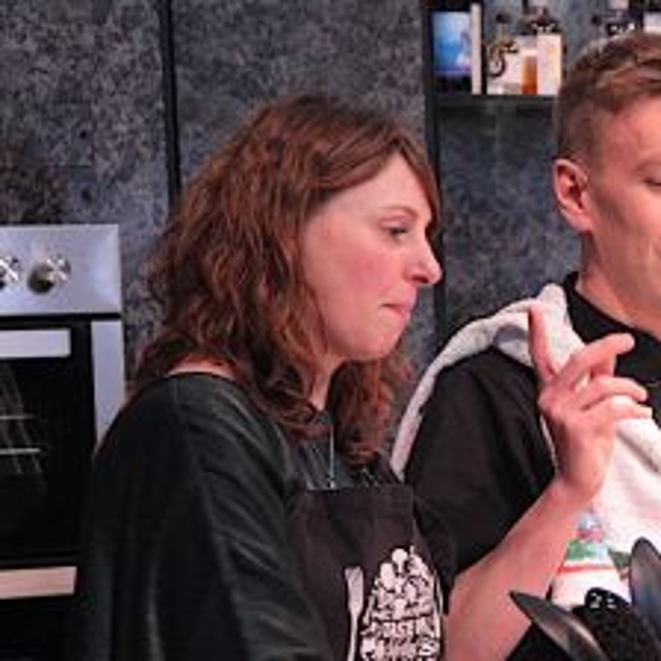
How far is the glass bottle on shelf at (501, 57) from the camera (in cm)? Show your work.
Endpoints: (504, 11), (501, 95)
True size ≈ 15.3 cm
Size in pixels = √((504 - 501)² + (95 - 11)²) = 84 px
Focal length ≈ 2630 px
Depth = focal length · true size / size in pixels = 2630 · 15.3 / 84 = 479.0 cm
